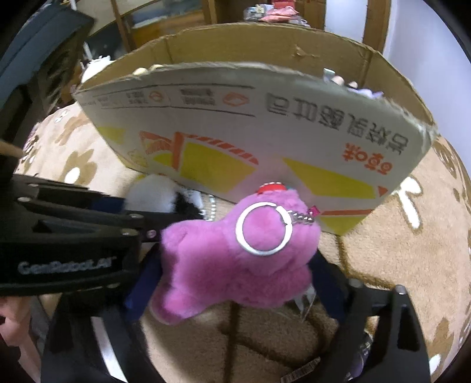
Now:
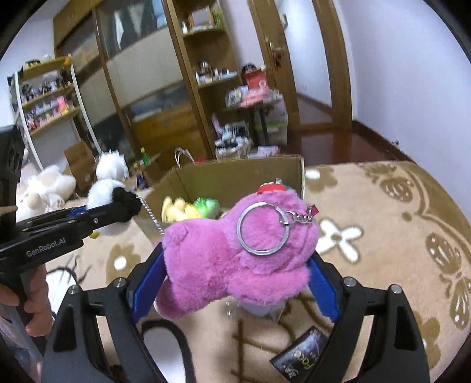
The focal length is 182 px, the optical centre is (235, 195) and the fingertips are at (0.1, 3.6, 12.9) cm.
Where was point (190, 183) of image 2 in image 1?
[183, 52]
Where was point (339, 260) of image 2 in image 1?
[399, 220]
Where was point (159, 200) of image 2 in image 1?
[126, 71]
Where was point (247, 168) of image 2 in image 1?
[281, 41]
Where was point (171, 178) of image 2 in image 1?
[154, 47]
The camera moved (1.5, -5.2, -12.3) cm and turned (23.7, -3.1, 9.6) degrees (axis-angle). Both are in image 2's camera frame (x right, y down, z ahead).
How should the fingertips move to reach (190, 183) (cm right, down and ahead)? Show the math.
In image 1: (183, 52)
Lens distortion: too large to triangulate
Depth by eye ≈ 35.6 cm
Right of the camera = (x − centre x) × depth / focal length = (190 − 235) × 35.6 / 182 = -8.8 cm
Down from the camera = (y − centre y) × depth / focal length = (183 − 195) × 35.6 / 182 = -2.3 cm
From the fingertips = (right, down, depth) − fingertips = (-8.8, -2.3, 35.6) − (0.1, 3.6, 12.9) = (-8.9, -5.9, 22.7) cm
Would closing now pinch that exact spot? no
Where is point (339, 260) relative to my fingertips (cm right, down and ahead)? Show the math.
In image 1: (399, 220)
Lens distortion: too large to triangulate
Depth by eye ≈ 21.5 cm
Right of the camera ≈ 14.8 cm
Down from the camera ≈ 9.2 cm
From the fingertips = (right, down, depth) − fingertips = (14.8, 9.2, 21.5) − (0.1, 3.6, 12.9) = (14.7, 5.6, 8.6) cm
Would closing now pinch that exact spot? no
